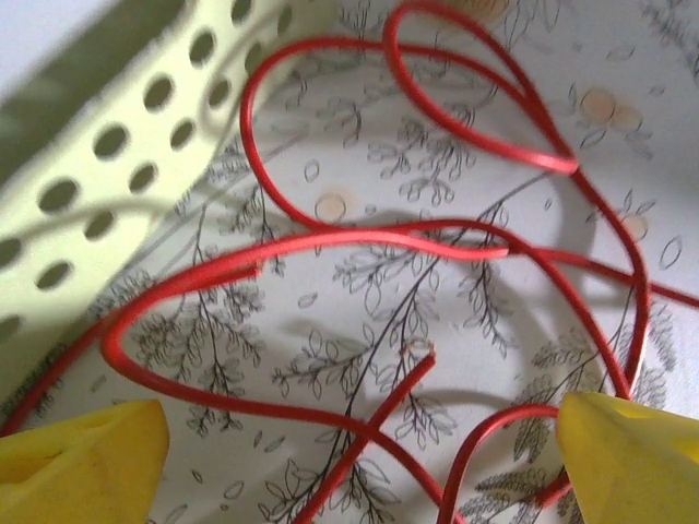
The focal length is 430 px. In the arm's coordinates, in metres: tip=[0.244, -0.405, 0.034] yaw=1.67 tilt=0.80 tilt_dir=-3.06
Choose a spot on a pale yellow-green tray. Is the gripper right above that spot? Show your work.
Pale yellow-green tray: at (115, 128)
Going straight down, the gripper lands at: (360, 418)
Offset right in the picture ≈ -0.050 m
Offset up in the picture ≈ 0.054 m
Picture right, in the arm's axes = (cos(yaw), sin(yaw)) = (cos(1.67), sin(1.67)) = (-0.099, 0.995)
Picture up, in the arm's axes = (-sin(yaw), cos(yaw)) = (-0.995, -0.099)
Move = offset right × picture right + offset up × picture up = -0.050 × (-0.099, 0.995) + 0.054 × (-0.995, -0.099) = (-0.049, -0.055) m
Goal = tip + move = (0.244, -0.405) + (-0.049, -0.055) = (0.195, -0.460) m
Length of the move = √((-0.049)² + (-0.055)²) = 0.074 m
Lined up (within 0.02 m)? 0.074 ≥ 0.02, so no
